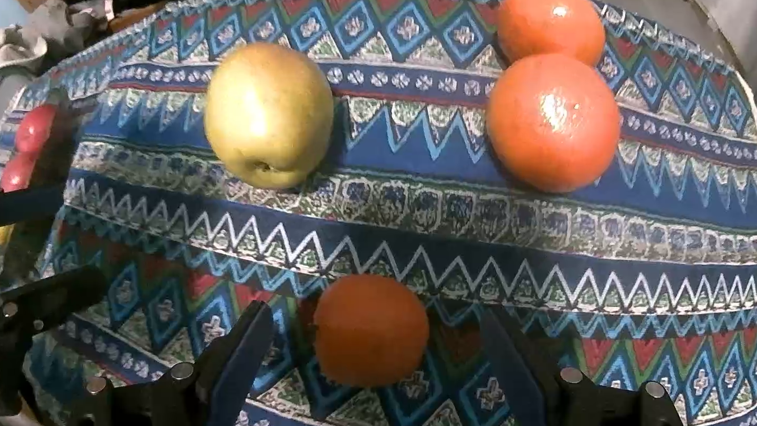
**If the big orange located at x=552, y=112 gets towed away from the middle of the image, which side goes last, left or right?
(A) left (B) right**
A

**Nudge the big orange located at x=552, y=112 a little rightward in the picture: are the dull orange fruit located at x=371, y=340 and the big orange located at x=552, y=112 then closer together or further apart?
(A) closer together (B) further apart**
B

**If y coordinates were measured upward from the bottom edge of the photo, which of the big orange located at x=552, y=112 or the dull orange fruit located at x=371, y=340 would have the smaller y?
(A) the big orange (B) the dull orange fruit**
B

